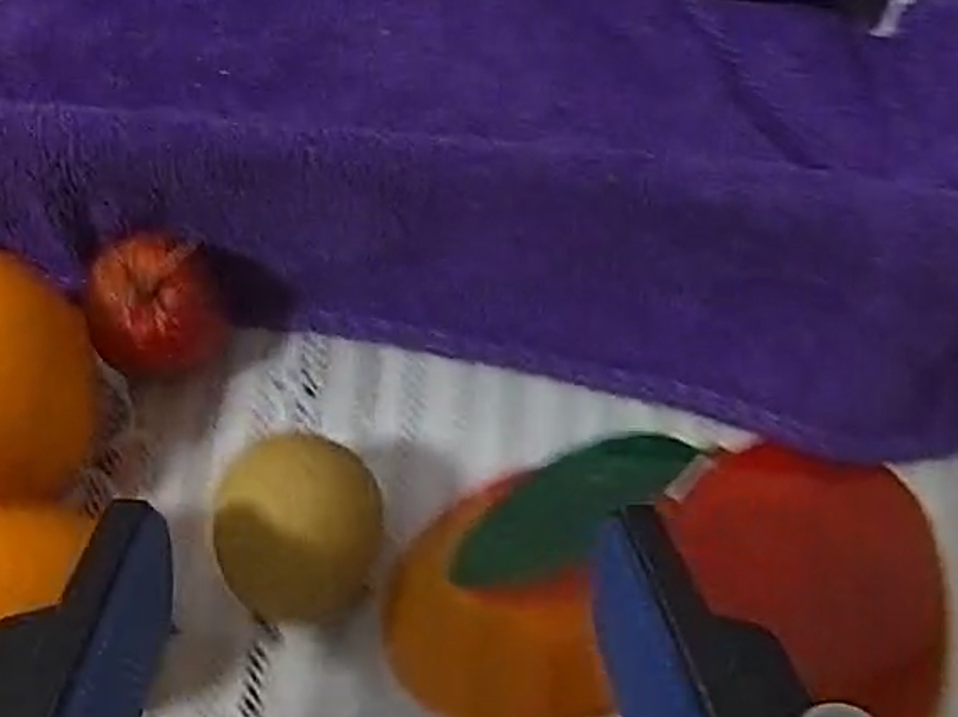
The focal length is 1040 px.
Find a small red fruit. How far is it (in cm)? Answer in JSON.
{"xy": [154, 302], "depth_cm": 15.3}
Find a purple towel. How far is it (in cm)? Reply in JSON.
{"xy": [327, 29], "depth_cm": 21.2}
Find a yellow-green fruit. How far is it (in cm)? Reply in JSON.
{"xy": [295, 525], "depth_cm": 13.1}
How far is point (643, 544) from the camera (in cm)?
10.4
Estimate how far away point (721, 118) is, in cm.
18.2
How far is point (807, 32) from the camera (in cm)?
19.4
